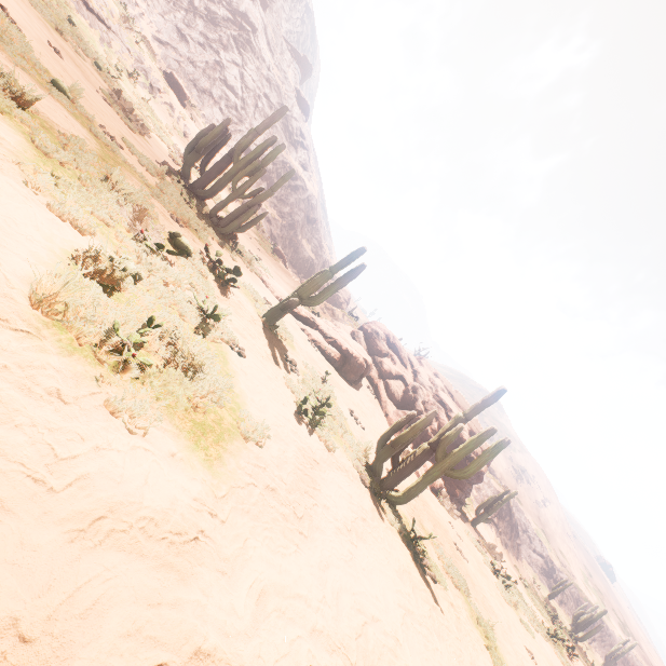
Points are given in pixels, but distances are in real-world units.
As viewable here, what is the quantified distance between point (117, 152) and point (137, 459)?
27.2 ft

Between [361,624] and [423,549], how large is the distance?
13.6 ft

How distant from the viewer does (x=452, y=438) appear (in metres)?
8.03

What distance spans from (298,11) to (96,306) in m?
89.8

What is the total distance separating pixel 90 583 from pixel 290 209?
47.3m

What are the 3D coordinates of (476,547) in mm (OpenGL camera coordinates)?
(6534, -9773, -15860)

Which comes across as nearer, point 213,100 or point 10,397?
point 10,397

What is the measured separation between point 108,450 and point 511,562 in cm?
3546

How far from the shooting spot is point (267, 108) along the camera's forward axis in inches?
1801

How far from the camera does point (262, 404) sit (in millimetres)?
5703

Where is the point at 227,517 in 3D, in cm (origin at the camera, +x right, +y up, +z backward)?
(-94, -163, -308)

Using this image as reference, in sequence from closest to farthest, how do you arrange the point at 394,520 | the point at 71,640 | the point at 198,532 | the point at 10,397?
1. the point at 71,640
2. the point at 10,397
3. the point at 198,532
4. the point at 394,520

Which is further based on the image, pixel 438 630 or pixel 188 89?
pixel 188 89

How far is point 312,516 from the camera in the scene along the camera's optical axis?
4.52m

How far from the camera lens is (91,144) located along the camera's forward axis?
6.85 m

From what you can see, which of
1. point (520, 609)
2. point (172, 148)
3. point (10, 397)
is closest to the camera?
point (10, 397)

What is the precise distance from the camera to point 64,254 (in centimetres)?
369

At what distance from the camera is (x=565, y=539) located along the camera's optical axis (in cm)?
6308

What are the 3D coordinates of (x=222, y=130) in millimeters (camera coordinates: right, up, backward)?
(-4477, 8252, -13928)

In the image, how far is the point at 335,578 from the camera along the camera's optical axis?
156 inches

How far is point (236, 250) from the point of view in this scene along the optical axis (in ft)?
46.0

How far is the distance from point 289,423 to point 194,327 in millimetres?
2346

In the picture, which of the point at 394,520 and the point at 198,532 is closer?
the point at 198,532
